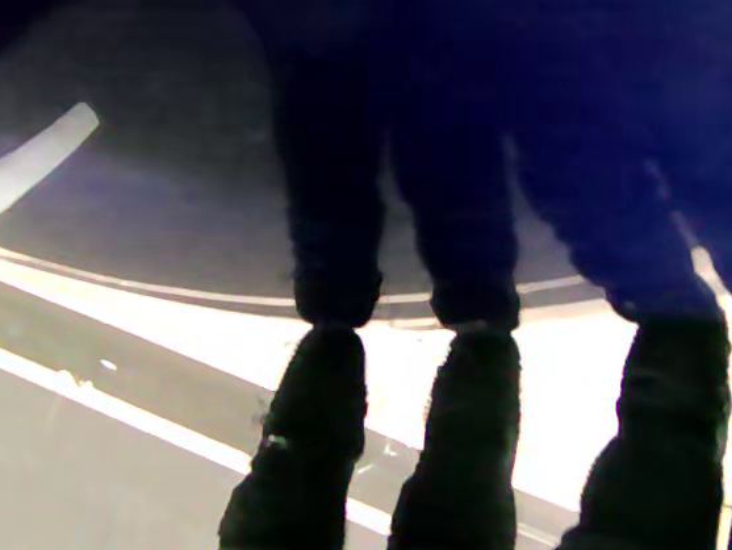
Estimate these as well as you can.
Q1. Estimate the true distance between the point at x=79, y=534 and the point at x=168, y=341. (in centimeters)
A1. 15.2

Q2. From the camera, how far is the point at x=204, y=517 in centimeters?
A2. 53.3

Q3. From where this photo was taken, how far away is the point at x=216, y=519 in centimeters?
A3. 53.1

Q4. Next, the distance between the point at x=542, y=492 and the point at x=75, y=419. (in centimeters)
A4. 35.5

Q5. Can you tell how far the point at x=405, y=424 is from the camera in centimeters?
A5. 52.8

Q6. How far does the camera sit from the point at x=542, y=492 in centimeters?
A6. 51.3

